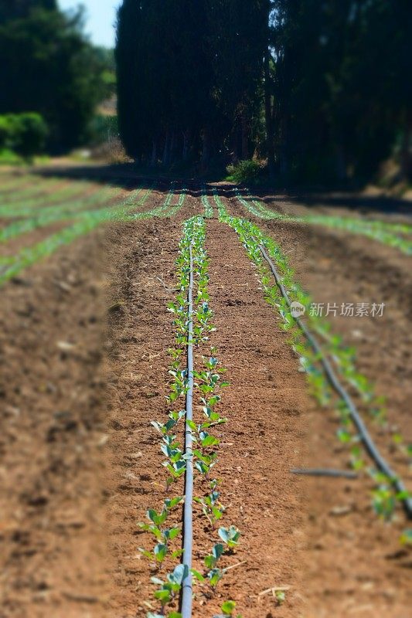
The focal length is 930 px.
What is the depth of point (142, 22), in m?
1.464
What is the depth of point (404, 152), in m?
0.857
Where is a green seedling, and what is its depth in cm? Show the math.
Location: (170, 586)
Endpoints: (160, 614), (183, 565)
Span in the image = √((183 − 160)² + (614 − 565)²) = 54 px
Actual span ≈ 10.0 cm
Distance = focal length × actual span / span in the image = 930 × 10.0 / 54 = 172.2 cm
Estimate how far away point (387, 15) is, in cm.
86.9
